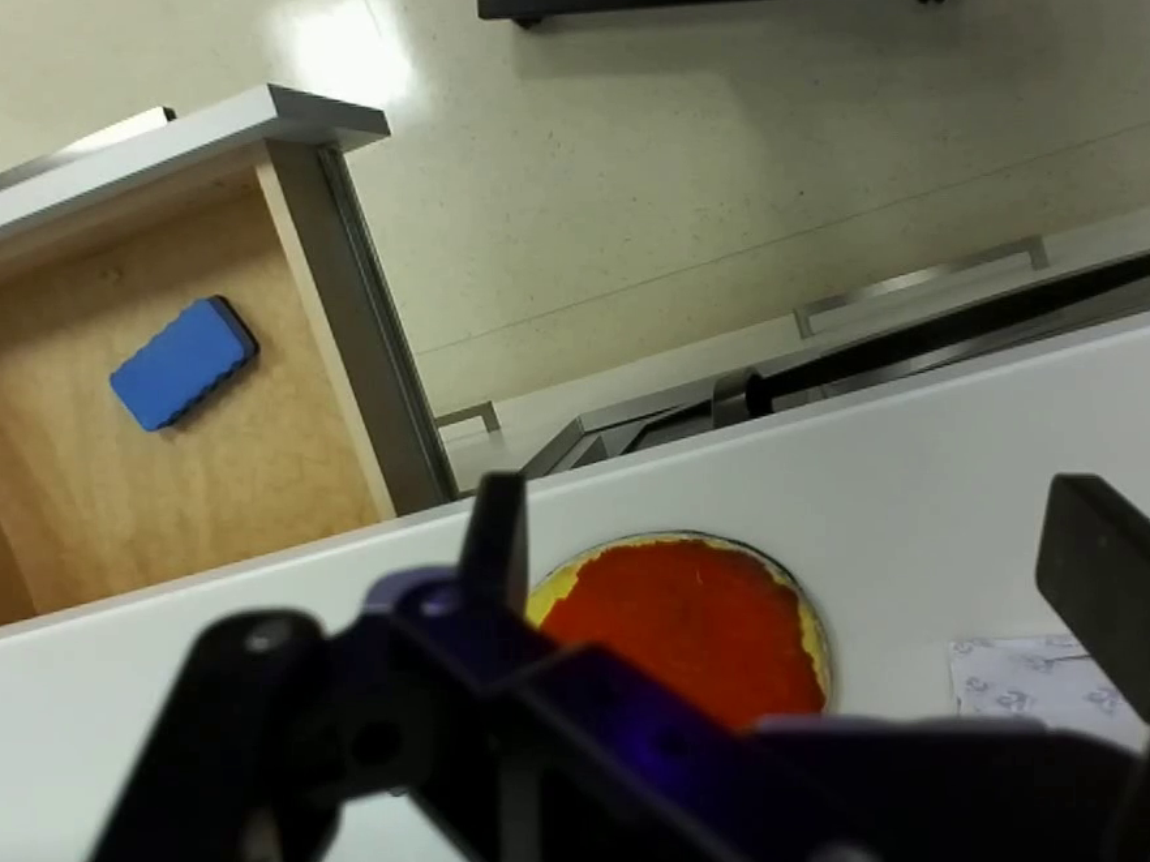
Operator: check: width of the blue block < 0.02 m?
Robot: nope
